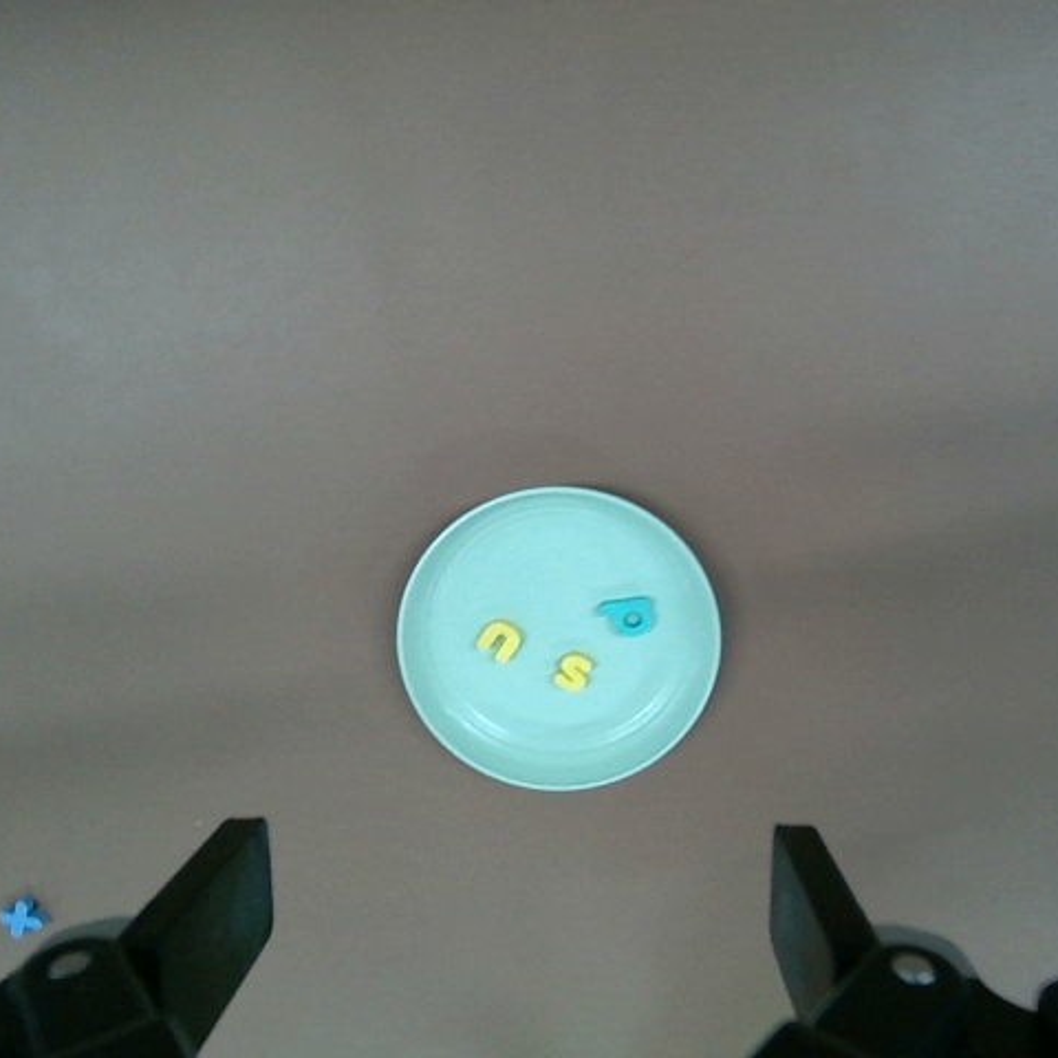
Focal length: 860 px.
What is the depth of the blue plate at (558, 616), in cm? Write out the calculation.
Physical size ≈ 19.8 cm
Opposite edges: (397, 639), (719, 639)
Apparent size = 719 - 397 = 322 px
Depth = focal length · physical size / apparent size = 860 · 19.8 / 322 = 52.9 cm
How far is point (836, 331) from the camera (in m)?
0.502
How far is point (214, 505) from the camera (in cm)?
52.7
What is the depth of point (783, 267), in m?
0.493
